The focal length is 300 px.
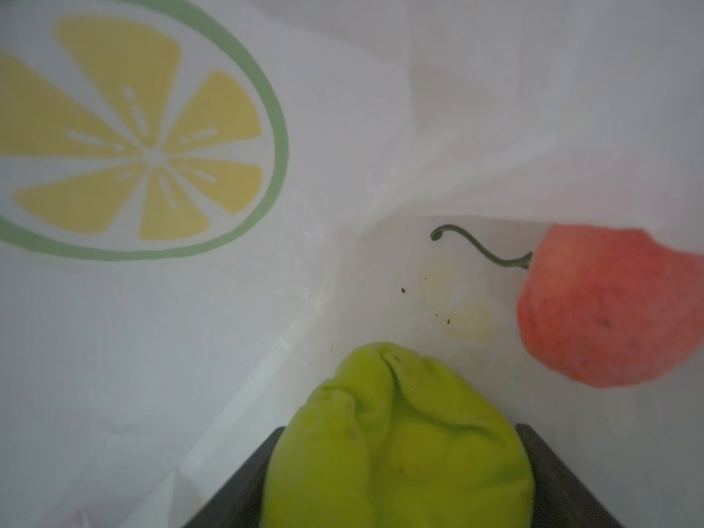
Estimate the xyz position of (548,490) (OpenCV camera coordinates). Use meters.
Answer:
(0.045, 0.049, 0.062)

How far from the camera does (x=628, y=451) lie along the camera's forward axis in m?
0.076

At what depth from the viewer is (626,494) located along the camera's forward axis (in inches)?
2.96

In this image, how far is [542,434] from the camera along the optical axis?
0.088m

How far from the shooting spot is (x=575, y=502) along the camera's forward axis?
56mm

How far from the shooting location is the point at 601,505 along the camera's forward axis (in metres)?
0.055

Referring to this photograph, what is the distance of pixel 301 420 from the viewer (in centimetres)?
7.5

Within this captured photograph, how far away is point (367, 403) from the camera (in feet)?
0.247

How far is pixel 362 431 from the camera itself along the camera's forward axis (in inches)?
2.81

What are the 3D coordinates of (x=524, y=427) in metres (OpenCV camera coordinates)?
(0.047, 0.042, 0.075)

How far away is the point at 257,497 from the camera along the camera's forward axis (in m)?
0.070
